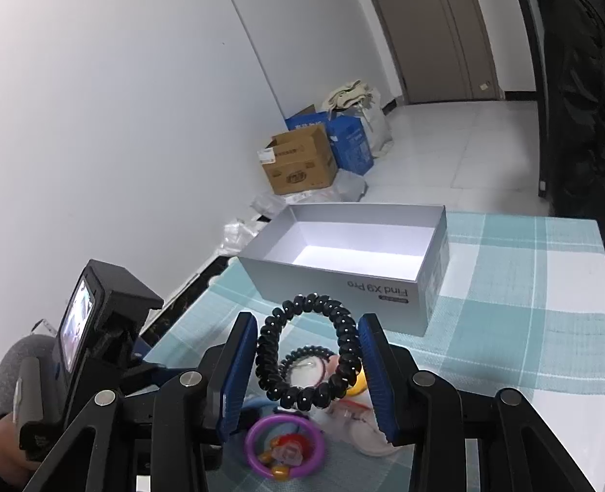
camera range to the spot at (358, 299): 228 millimeters
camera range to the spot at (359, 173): 1412 millimeters
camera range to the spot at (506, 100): 1688 millimeters
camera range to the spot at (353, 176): 1269 millimeters
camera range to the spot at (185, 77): 950 millimeters
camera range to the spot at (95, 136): 752 millimeters
